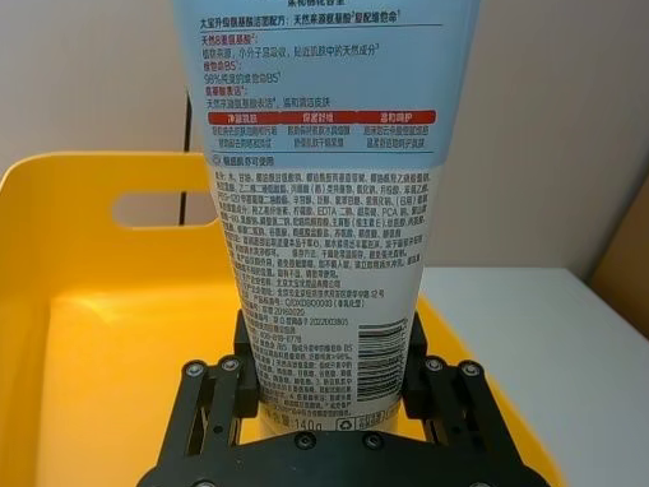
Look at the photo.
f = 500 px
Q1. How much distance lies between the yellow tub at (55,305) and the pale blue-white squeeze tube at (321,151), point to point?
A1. They're about 32.3 centimetres apart.

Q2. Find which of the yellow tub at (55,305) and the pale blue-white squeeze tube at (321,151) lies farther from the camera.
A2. That would be the yellow tub.

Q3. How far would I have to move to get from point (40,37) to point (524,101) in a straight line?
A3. Just about 38.1 centimetres.

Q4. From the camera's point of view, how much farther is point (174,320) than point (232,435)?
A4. Approximately 24.3 centimetres.

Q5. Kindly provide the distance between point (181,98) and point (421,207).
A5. Approximately 29.7 centimetres.

